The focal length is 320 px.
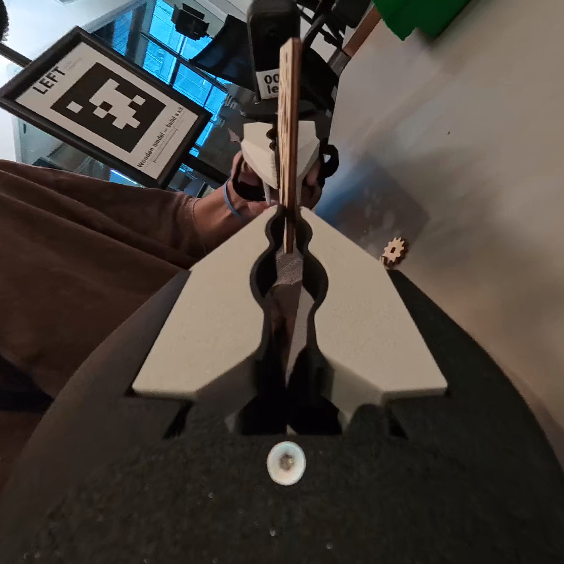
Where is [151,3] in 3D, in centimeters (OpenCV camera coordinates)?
(-172.6, -372.0, 386.2)

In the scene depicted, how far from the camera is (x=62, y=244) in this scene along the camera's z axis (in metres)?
0.37

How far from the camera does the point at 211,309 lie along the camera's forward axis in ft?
0.28

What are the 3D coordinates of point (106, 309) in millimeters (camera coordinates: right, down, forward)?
(-193, 26, 368)

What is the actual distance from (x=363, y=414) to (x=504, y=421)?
1.01 inches

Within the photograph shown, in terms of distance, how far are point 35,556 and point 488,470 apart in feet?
0.21

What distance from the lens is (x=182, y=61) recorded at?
4.33 m

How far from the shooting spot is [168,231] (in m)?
0.48

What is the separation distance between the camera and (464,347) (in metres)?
0.07

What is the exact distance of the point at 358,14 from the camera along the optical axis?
1.870 ft

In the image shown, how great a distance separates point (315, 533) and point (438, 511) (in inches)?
0.68

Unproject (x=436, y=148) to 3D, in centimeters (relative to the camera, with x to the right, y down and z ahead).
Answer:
(11.5, -10.0, 22.2)

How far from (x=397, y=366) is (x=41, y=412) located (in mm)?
343

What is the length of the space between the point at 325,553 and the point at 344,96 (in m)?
0.59

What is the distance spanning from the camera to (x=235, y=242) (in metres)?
0.11

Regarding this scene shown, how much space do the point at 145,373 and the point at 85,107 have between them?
2.381 feet

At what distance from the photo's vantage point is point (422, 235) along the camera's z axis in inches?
7.88

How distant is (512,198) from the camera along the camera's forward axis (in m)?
0.15
